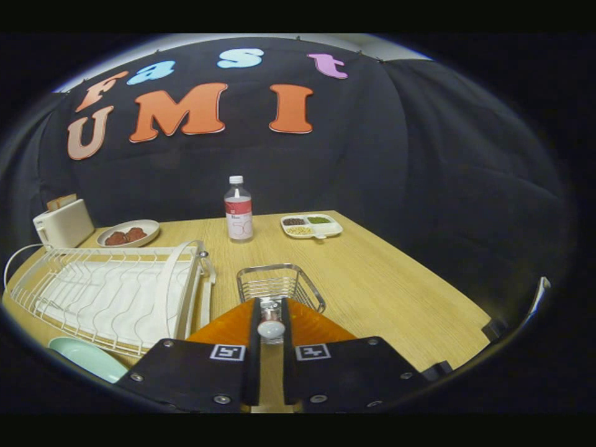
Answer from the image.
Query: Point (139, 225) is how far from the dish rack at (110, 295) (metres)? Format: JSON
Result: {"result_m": 0.345}
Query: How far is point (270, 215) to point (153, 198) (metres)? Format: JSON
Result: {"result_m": 0.413}
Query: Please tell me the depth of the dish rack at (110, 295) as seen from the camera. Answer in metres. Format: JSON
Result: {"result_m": 0.214}
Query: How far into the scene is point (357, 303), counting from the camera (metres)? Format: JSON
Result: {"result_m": 0.280}
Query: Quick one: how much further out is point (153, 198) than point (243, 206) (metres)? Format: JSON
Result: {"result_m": 0.116}
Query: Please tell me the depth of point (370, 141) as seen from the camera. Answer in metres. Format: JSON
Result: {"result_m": 0.673}
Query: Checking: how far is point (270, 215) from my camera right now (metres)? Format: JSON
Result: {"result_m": 0.689}
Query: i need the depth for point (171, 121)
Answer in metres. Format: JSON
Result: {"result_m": 0.468}
